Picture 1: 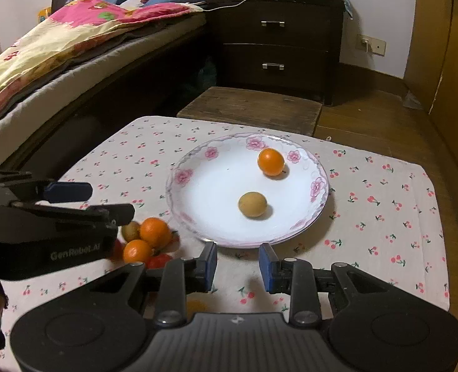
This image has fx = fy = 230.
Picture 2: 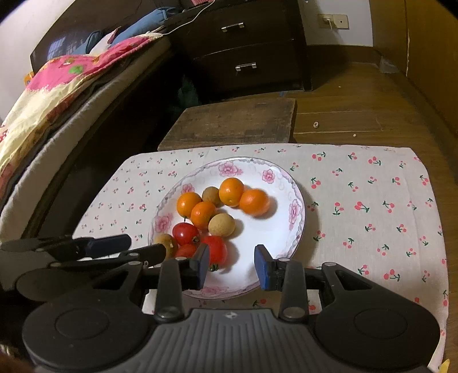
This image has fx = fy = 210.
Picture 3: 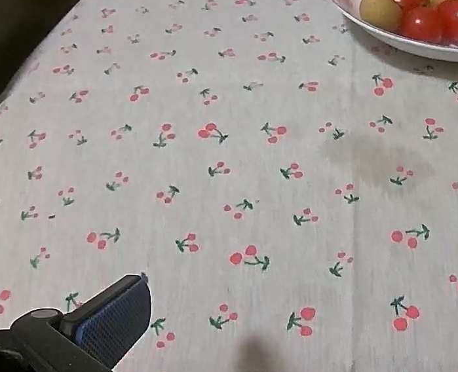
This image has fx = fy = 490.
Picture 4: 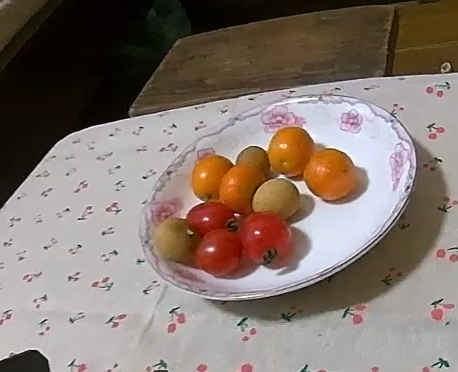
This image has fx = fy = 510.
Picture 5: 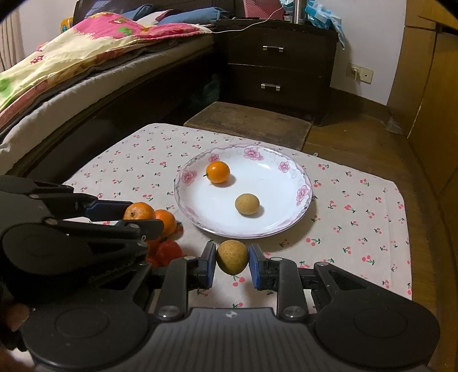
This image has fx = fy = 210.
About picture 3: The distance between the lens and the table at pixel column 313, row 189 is 25.7 centimetres.
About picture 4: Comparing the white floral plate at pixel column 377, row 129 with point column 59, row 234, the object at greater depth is point column 59, row 234.
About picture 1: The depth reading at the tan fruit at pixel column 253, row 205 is 24.3 centimetres.
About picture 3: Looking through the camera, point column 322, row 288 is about 22.3 centimetres away.
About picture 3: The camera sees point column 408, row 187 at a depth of 24.7 centimetres.
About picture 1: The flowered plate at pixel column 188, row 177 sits 29.7 centimetres from the camera.
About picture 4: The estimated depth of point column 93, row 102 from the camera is 81.4 centimetres.
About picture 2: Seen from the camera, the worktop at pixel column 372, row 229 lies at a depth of 19.7 centimetres.
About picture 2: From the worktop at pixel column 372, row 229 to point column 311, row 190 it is 9.1 centimetres.
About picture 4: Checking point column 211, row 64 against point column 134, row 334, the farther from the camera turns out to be point column 211, row 64.
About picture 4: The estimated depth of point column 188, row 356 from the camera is 29.2 centimetres.
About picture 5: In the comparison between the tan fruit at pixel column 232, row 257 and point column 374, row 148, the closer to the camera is the tan fruit at pixel column 232, row 257.
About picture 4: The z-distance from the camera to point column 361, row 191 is 32.9 centimetres.
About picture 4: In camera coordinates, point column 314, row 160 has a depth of 33.1 centimetres.
